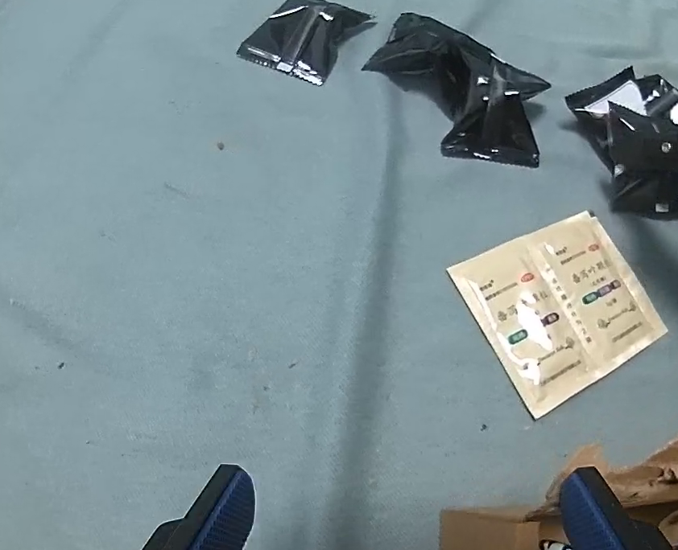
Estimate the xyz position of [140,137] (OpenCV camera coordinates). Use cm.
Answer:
(-11.0, -7.7, 25.2)

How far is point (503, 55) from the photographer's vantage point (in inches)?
11.56

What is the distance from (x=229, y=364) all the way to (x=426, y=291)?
9.0 centimetres

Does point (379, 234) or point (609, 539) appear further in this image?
point (379, 234)

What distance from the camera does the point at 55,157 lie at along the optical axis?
247mm

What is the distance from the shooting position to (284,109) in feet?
0.856

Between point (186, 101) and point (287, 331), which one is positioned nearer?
point (287, 331)

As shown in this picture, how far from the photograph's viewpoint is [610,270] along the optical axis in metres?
0.225

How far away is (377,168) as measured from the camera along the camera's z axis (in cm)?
24.4

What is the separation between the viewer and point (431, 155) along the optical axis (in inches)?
9.83

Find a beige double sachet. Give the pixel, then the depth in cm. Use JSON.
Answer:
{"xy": [555, 309], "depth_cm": 21.4}

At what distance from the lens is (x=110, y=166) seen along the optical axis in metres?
0.243

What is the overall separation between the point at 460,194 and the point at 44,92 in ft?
0.891

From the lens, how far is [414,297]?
0.703 feet

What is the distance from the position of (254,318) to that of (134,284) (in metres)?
0.060

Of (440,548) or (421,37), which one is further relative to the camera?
(421,37)

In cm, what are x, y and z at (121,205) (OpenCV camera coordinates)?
(-10.9, -3.7, 23.2)

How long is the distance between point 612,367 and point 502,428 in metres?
0.065
